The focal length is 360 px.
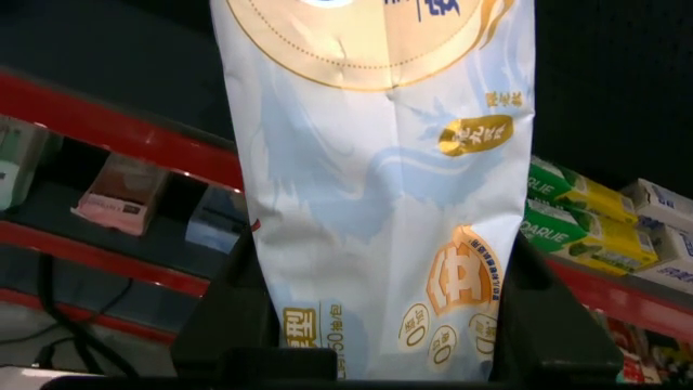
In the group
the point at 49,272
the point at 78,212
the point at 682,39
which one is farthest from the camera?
the point at 49,272

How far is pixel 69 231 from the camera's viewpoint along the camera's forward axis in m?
0.651

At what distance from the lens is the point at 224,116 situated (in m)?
0.355

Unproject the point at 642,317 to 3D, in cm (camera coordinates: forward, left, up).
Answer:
(40.5, -34.6, -13.8)

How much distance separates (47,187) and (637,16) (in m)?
0.975

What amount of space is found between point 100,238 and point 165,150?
1.437ft

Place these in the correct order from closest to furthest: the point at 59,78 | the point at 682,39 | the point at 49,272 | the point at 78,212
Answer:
the point at 59,78 → the point at 682,39 → the point at 78,212 → the point at 49,272

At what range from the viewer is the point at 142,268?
659 millimetres

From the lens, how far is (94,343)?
982mm

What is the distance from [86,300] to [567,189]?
111.0 cm

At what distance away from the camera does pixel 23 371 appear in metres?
0.775

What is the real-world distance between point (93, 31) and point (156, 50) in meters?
0.062

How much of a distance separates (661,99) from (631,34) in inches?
5.00

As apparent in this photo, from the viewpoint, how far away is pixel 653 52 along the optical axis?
0.472m

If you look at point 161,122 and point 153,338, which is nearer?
point 161,122

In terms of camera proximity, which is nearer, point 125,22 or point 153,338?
point 125,22

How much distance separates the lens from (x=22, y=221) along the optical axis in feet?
2.107

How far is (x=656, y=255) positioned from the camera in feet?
1.184

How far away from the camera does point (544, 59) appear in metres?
0.509

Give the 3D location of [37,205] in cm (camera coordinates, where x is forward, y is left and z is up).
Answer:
(65.6, 55.4, -1.5)

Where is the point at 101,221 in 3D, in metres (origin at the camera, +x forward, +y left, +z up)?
(0.656, 0.438, -0.045)

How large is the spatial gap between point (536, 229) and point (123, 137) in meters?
0.407

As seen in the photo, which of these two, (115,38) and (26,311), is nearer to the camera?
(115,38)
